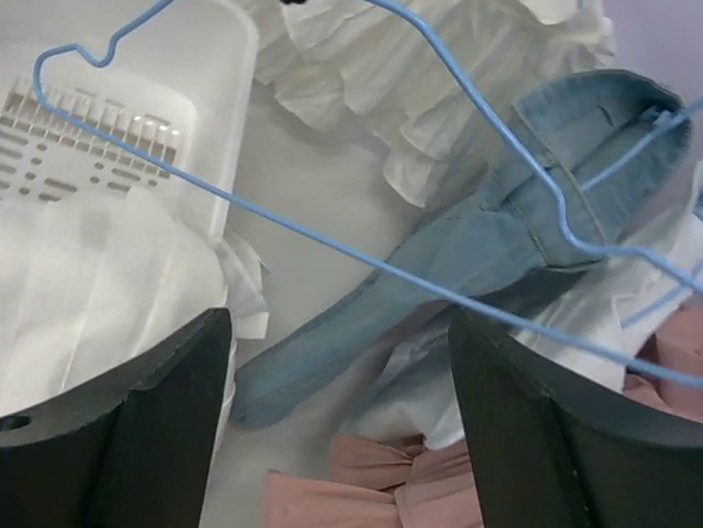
In this photo, of the surface at 380,356 and the surface at 77,527, the one closer to the camera is the surface at 77,527.
From the viewpoint of this photo, the surface at 388,242 is 78.0 centimeters away.
Along the camera's viewing axis, the surface at 457,157 is 67.8 centimeters out.
When the surface at 227,495 and the surface at 200,100 are compared by camera distance, the farther is the surface at 200,100.
